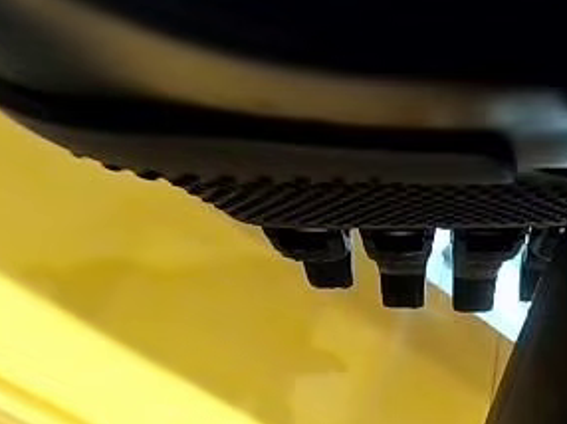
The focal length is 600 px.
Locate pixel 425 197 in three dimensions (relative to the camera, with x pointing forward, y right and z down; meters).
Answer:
(0.081, 0.018, -0.002)

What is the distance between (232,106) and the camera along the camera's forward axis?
0.221 feet

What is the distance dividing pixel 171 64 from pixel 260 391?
49.8 cm

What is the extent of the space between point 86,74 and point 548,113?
0.045 metres

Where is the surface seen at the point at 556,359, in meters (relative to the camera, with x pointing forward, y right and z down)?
(0.064, 0.031, 0.017)

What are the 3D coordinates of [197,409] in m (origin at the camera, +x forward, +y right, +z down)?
(0.495, -0.071, 0.159)

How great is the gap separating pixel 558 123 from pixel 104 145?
0.050 metres

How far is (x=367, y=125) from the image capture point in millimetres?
64

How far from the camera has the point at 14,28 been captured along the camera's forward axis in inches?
2.59

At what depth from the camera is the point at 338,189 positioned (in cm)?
8.3

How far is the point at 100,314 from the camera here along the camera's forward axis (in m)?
0.529

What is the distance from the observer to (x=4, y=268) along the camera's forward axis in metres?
0.526

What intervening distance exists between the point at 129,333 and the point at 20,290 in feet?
0.261

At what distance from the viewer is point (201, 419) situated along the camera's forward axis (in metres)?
0.491

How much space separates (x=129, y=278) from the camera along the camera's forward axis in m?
0.568

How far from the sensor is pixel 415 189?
3.09 inches
